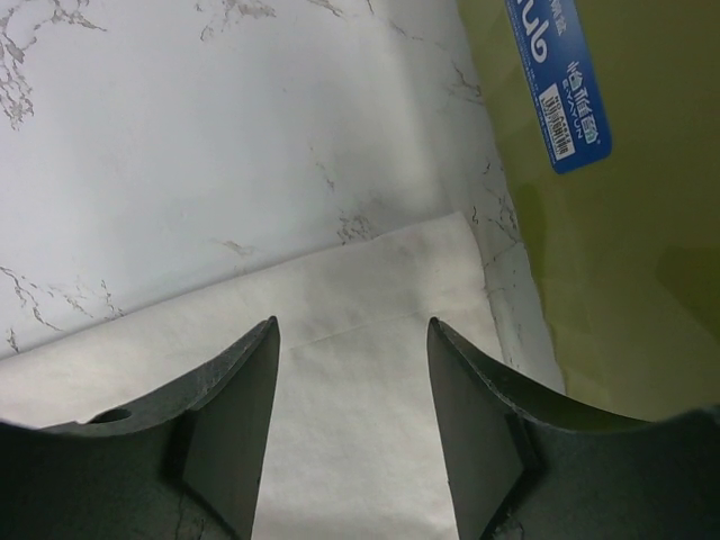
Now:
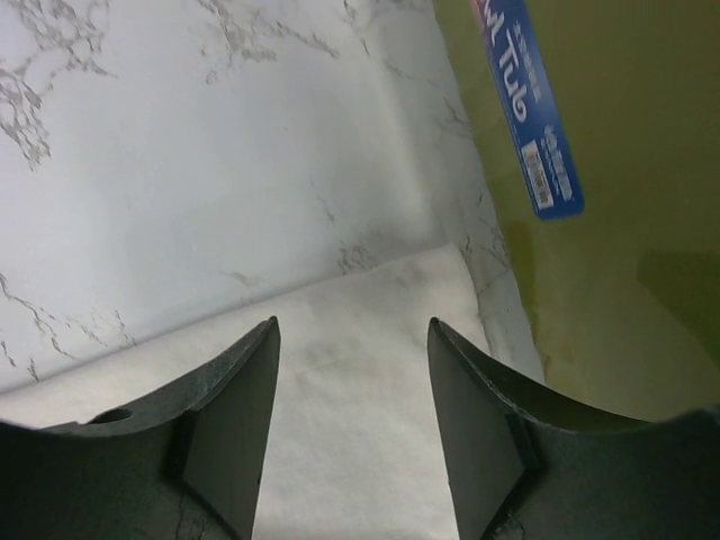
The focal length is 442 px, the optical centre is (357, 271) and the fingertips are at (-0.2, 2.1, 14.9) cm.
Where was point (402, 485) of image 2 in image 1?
[401, 467]
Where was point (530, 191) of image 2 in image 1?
[547, 142]
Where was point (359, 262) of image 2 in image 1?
[359, 232]
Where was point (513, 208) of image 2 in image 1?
[524, 170]
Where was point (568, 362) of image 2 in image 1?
[582, 331]
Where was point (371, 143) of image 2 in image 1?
[374, 107]
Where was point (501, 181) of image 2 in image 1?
[512, 138]
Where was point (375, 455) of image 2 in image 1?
[373, 435]
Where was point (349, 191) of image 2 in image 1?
[350, 157]
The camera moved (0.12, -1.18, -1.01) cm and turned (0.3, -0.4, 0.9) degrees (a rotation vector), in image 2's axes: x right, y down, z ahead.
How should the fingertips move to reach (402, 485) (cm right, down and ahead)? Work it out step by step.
Match in image 1: (401, 467)
Lens distortion: small
Corrected for the turn = (401, 467) rotated by (-0.3, 0.4, -0.9) degrees = (407, 469)
Parallax in y = 469 - 485 = -16 px
Pixels from centre = 469 - 271 = 198 px
Depth = (focal length · move down - pixels from centre · move ahead) / parallax = (442 · (-1.18) - 198 · (-1.01)) / (-16) = (-521.56 - (-199.98)) / (-16) = -321.58 / (-16) = 20.1 cm
Right of the camera = (x - centre x) · depth / focal length = (402 - 357) · 20.1 / 442 = 2.0 cm
Down from the camera = (y - centre y) · depth / focal length = (485 - 271) · 20.1 / 442 = 9.7 cm
Offset = (right, down, depth) - fingertips = (2.0, 9.7, 20.1) - (-0.2, 2.1, 14.9) = (2.2, 7.6, 5.2) cm
Between the fingers? no
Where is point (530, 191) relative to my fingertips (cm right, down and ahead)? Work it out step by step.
Match in image 1: (547, 142)
Lens distortion: small
Corrected for the turn = (547, 142) rotated by (-0.3, 0.4, -0.9) degrees = (548, 141)
Parallax in y = 141 - 191 = -50 px
Pixels from centre = 141 - 271 = -130 px
Depth = (focal length · move down - pixels from centre · move ahead) / parallax = (442 · (-1.18) - (-130) · (-1.01)) / (-50) = (-521.56 - 131.3) / (-50) = -652.86 / (-50) = 13.1 cm
Right of the camera = (x - centre x) · depth / focal length = (530 - 357) · 13.1 / 442 = 5.1 cm
Down from the camera = (y - centre y) · depth / focal length = (191 - 271) · 13.1 / 442 = -2.4 cm
Offset = (right, down, depth) - fingertips = (5.1, -2.4, 13.1) - (-0.2, 2.1, 14.9) = (5.3, -4.5, -1.8) cm
Between the fingers? no
